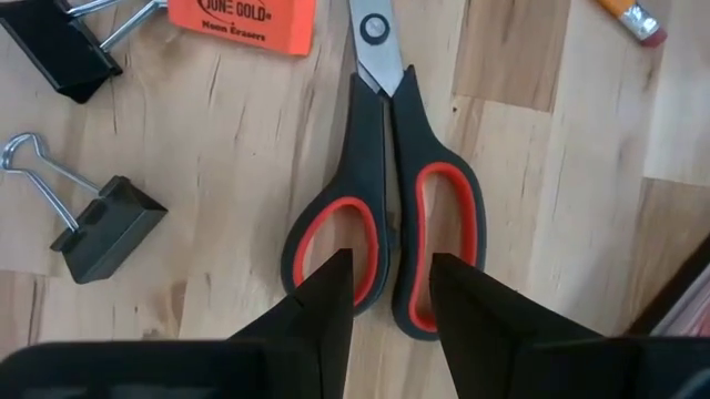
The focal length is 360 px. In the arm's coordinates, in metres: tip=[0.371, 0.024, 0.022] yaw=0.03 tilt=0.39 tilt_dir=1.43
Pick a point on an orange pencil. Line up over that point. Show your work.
Orange pencil: at (629, 18)
Spot straight below the gripper: (386, 251)
Gap right in the image ~ 0.097 m
Gap up in the image ~ 0.091 m
Image right, in the arm's axes = (cos(yaw), sin(yaw)) = (cos(0.03), sin(0.03)) = (1.000, 0.030)
Image up, in the arm's axes = (-sin(yaw), cos(yaw)) = (-0.030, 1.000)
Move = gap right * image right + gap up * image up = 0.097 * (1.000, 0.030) + 0.091 * (-0.030, 1.000) = (0.094, 0.094) m
New position = tip + move = (0.371, 0.024) + (0.094, 0.094) = (0.465, 0.118) m
Distance to move = sqrt(0.094**2 + 0.094**2) = 0.133 m
Lined up to begin with (within 0.02 m)? 0.133 >= 0.02, so no
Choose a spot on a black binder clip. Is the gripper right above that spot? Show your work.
Black binder clip: at (122, 215)
Spot straight below the gripper: (386, 251)
Gap right in the image ~ -0.091 m
Gap up in the image ~ 0.013 m
Image right, in the arm's axes = (cos(yaw), sin(yaw)) = (cos(0.03), sin(0.03)) = (1.000, 0.030)
Image up, in the arm's axes = (-sin(yaw), cos(yaw)) = (-0.030, 1.000)
Move = gap right * image right + gap up * image up = -0.091 * (1.000, 0.030) + 0.013 * (-0.030, 1.000) = (-0.091, 0.010) m
New position = tip + move = (0.371, 0.024) + (-0.091, 0.010) = (0.280, 0.034) m
Distance to move = sqrt((-0.091)**2 + 0.010**2) = 0.092 m
Lined up (within 0.02 m)? 0.092 >= 0.02, so no
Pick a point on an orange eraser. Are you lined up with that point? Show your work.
Orange eraser: at (270, 23)
Spot straight below the gripper: (386, 251)
Gap right in the image ~ -0.042 m
Gap up in the image ~ 0.080 m
Image right, in the arm's axes = (cos(yaw), sin(yaw)) = (cos(0.03), sin(0.03)) = (1.000, 0.030)
Image up, in the arm's axes = (-sin(yaw), cos(yaw)) = (-0.030, 1.000)
Move = gap right * image right + gap up * image up = -0.042 * (1.000, 0.030) + 0.080 * (-0.030, 1.000) = (-0.044, 0.079) m
New position = tip + move = (0.371, 0.024) + (-0.044, 0.079) = (0.327, 0.103) m
Distance to move = sqrt((-0.044)**2 + 0.079**2) = 0.090 m
Lined up (within 0.02 m)? 0.090 >= 0.02, so no
